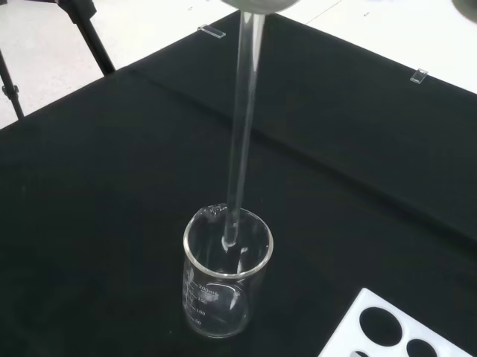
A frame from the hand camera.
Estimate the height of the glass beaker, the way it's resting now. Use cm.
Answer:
9.9 centimeters
